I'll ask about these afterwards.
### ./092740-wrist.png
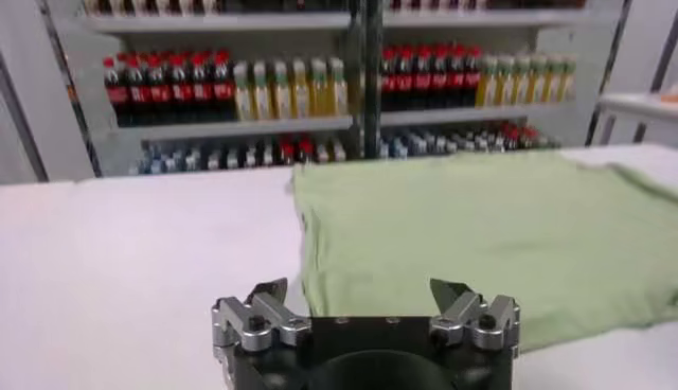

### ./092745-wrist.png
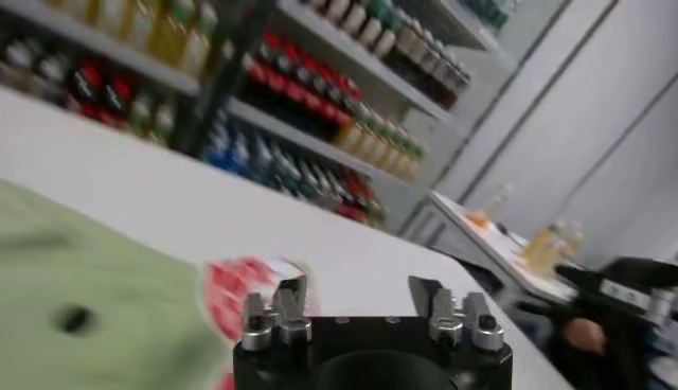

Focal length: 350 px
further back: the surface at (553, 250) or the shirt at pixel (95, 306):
surface at (553, 250)
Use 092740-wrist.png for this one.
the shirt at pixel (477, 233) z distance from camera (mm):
395
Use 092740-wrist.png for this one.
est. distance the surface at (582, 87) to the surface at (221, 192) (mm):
1603
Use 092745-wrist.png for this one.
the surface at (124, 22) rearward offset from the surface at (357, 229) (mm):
339
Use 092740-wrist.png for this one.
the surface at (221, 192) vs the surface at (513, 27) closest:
surface at (221, 192)
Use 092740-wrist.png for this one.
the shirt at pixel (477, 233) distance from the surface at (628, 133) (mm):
2711
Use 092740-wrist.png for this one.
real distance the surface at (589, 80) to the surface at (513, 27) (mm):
408
